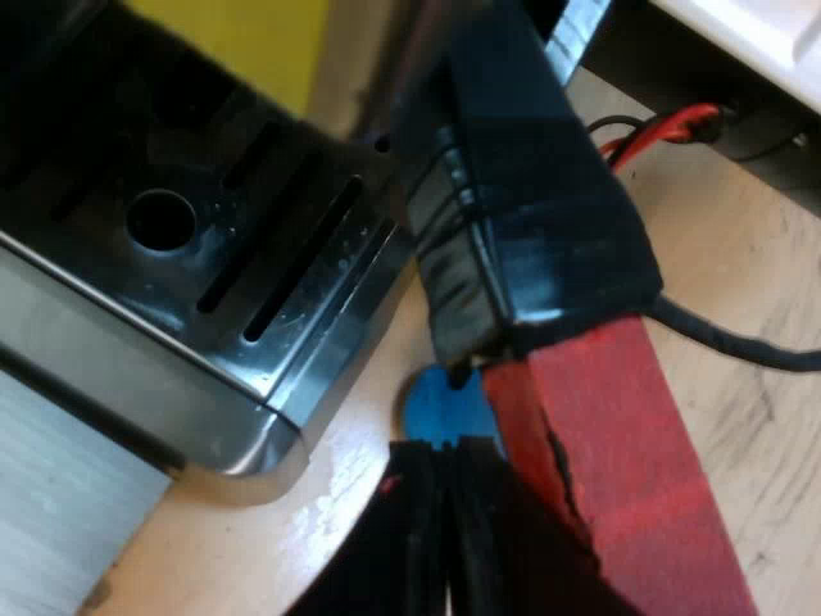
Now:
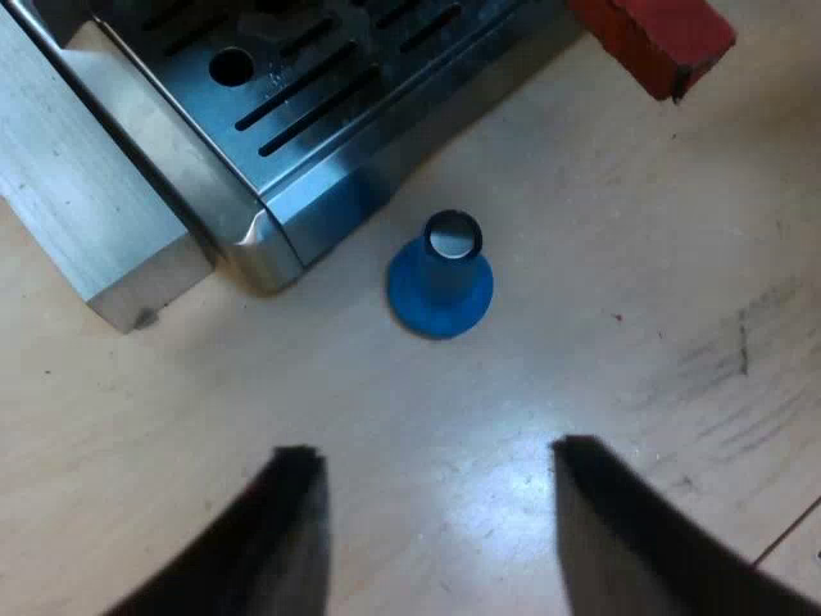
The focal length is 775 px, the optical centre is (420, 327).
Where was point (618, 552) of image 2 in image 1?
on the gripper
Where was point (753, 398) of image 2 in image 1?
[787, 443]
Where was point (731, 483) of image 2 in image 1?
[796, 541]
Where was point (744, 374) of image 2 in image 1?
[772, 420]
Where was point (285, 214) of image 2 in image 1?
[302, 414]
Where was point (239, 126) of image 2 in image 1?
[203, 306]
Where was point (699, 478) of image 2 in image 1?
[770, 548]
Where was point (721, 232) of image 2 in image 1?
[707, 273]
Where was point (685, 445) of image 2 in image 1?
[748, 517]
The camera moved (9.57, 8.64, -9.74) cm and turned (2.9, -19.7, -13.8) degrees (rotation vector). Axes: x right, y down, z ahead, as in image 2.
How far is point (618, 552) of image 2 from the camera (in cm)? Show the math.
Match in image 1: it moves with the camera, so can't triangulate
Depth by eye ≈ 8.8 cm
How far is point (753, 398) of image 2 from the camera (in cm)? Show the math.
Match in image 1: (787, 443)
Lens distortion: small
Without the rotation = (787, 443) rotated by (-2.9, 19.7, 13.8) degrees = (1141, 667)
Parallax in x = 1141 - 753 = 388 px
Pixels from centre = 1141 - 420 = 721 px
Depth = (focal length · move right - pixels from centre · move ahead) / parallax = (775 · 9.57 - 721 · (-9.74)) / 388 = (7416.75 - (-7022.54)) / 388 = 14439.29 / 388 = 37.2 cm
